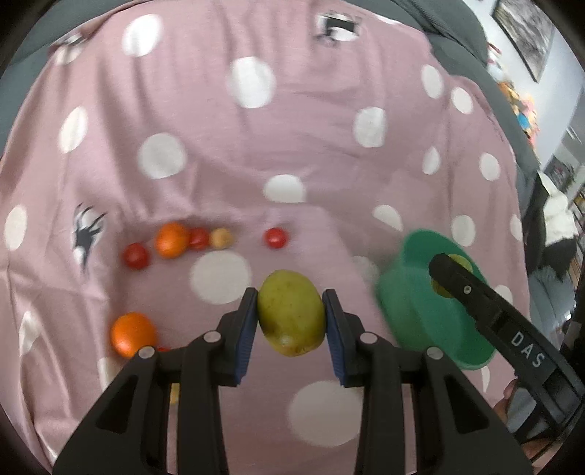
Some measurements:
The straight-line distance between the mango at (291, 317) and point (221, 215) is 20.3 centimetres.
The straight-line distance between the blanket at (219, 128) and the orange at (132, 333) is 26.8 centimetres.
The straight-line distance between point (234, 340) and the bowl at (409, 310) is 17.2 centimetres.
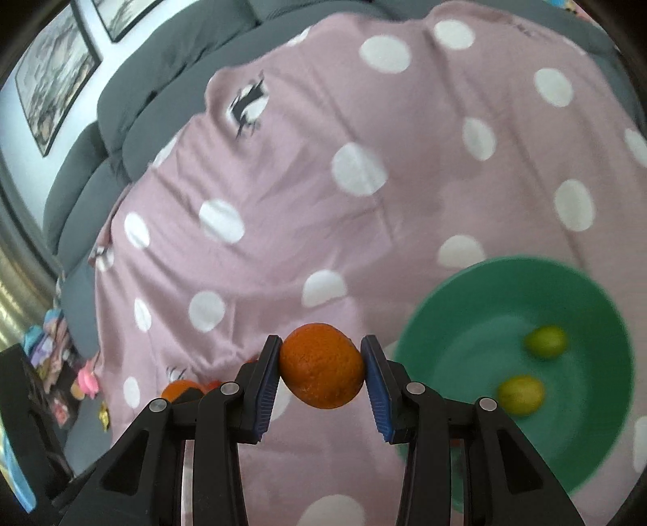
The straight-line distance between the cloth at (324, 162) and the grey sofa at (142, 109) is 54.2 centimetres.
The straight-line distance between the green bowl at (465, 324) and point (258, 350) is 26.0 centimetres.
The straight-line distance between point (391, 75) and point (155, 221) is 40.8 centimetres.
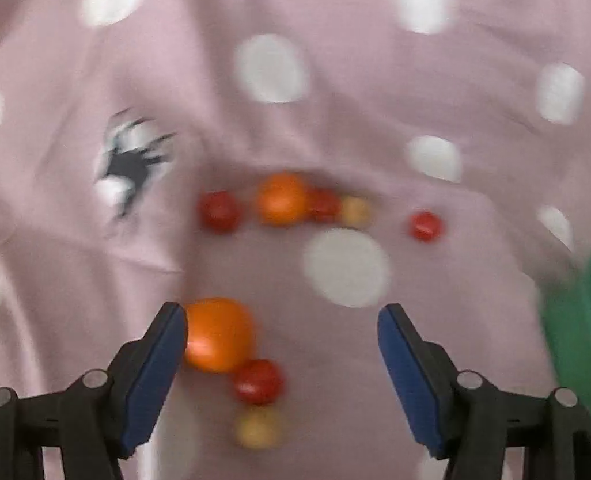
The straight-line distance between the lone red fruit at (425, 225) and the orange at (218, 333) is 20.3 centimetres.
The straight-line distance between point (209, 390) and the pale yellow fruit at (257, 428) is 3.6 centimetres.
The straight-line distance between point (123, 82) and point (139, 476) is 30.9 centimetres.
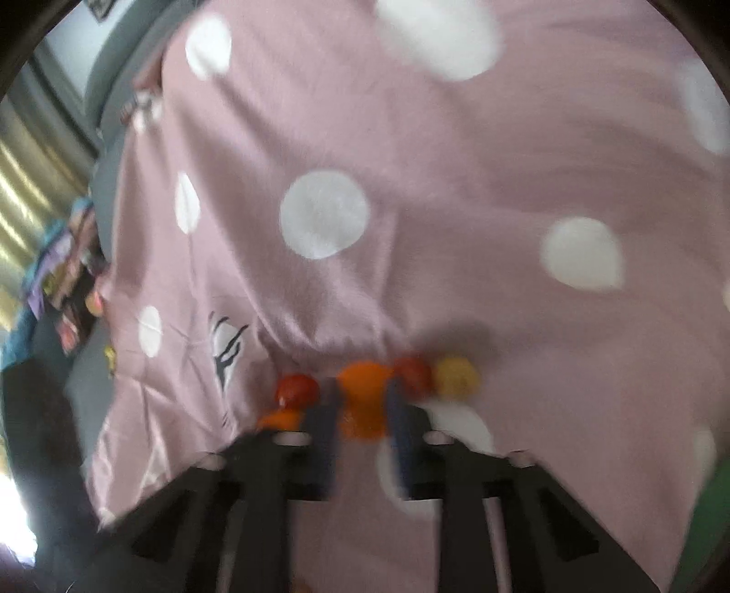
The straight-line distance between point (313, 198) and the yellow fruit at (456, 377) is 15.5 centimetres.
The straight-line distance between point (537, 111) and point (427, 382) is 17.4 centimetres.
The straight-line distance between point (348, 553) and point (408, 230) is 21.1 centimetres.
